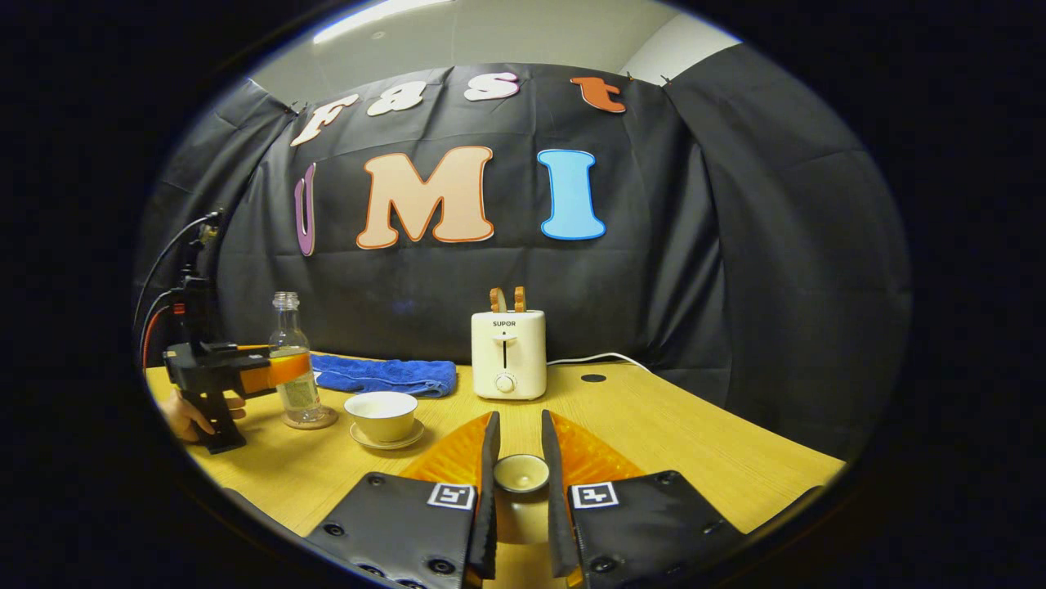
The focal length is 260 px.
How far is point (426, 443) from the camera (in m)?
0.267
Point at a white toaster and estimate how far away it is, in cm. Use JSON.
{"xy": [510, 366], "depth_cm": 42.3}
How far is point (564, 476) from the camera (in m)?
0.075
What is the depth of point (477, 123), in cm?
62.2
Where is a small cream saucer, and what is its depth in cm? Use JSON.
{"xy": [357, 434], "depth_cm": 23.2}
